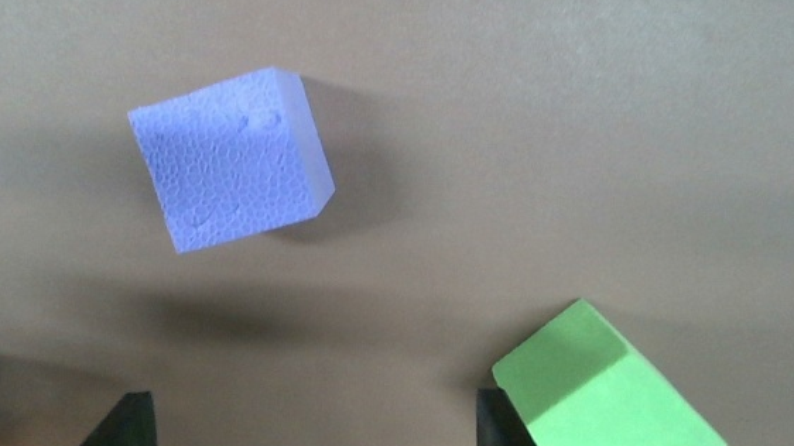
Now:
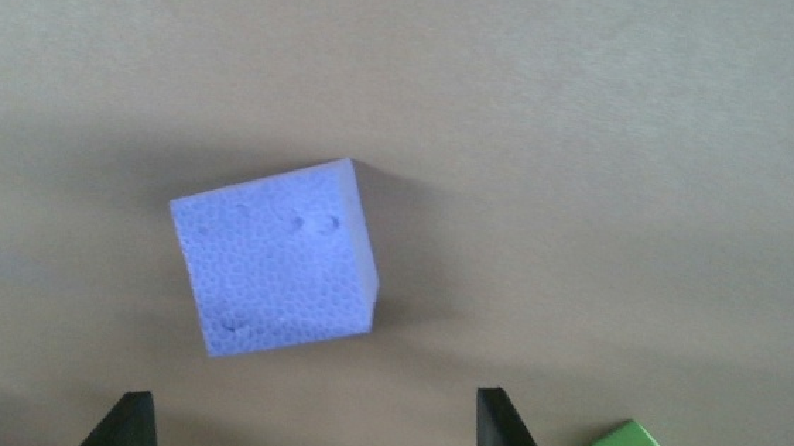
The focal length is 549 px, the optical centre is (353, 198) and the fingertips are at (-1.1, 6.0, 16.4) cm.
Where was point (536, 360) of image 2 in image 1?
[486, 250]
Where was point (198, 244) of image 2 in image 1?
[157, 150]
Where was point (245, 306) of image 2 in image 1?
[204, 204]
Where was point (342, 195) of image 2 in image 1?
[283, 93]
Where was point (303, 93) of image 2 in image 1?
[249, 17]
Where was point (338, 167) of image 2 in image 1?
[278, 69]
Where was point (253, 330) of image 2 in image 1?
[214, 225]
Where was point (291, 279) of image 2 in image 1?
[243, 174]
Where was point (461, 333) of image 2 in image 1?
[413, 230]
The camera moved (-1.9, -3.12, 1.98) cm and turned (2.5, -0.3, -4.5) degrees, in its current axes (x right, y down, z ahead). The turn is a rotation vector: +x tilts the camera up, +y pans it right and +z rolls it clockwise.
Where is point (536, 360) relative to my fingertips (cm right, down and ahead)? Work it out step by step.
In image 1: (486, 250)
Lens distortion: small
Corrected for the turn = (486, 250) rotated by (-2.5, 0.3, 4.5) degrees = (484, 285)
Disparity in y = 285 − 360 = -75 px
Pixels from centre = 285 − 198 = 87 px
Depth = (focal length × move down − pixels from centre × move ahead) ÷ disparity = (549 × (-3.12) − 87 × 1.98) ÷ (-75) = (-1712.88 − 172.26) ÷ (-75) = -1885.14 ÷ (-75) = 25.1 cm
Right of the camera = (x − centre x) × depth ÷ focal length = (536 − 353) × 25.1 ÷ 549 = 8.4 cm
Down from the camera = (y − centre y) × depth ÷ focal length = (360 − 198) × 25.1 ÷ 549 = 7.4 cm
Offset = (right, down, depth) − fingertips = (8.4, 7.4, 25.1) − (-1.1, 6.0, 16.4) = (9.5, 1.4, 8.7) cm
Would closing now pinch that exact spot? no
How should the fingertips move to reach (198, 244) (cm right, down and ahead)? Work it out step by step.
In image 1: (157, 150)
Lens distortion: small
Corrected for the turn = (157, 150) rotated by (-2.5, 0.3, 4.5) degrees = (164, 159)
Disparity in y = 159 − 244 = -85 px
Pixels from centre = 159 − 198 = -39 px
Depth = (focal length × move down − pixels from centre × move ahead) ÷ disparity = (549 × (-3.12) − (-39) × 1.98) ÷ (-85) = (-1712.88 − (-77.22)) ÷ (-85) = -1635.66 ÷ (-85) = 19.2 cm
Right of the camera = (x − centre x) × depth ÷ focal length = (198 − 353) × 19.2 ÷ 549 = -5.4 cm
Down from the camera = (y − centre y) × depth ÷ focal length = (244 − 198) × 19.2 ÷ 549 = 1.6 cm
Offset = (right, down, depth) − fingertips = (-5.4, 1.6, 19.2) − (-1.1, 6.0, 16.4) = (-4.3, -4.4, 2.8) cm
Would closing now pinch that exact spot? no
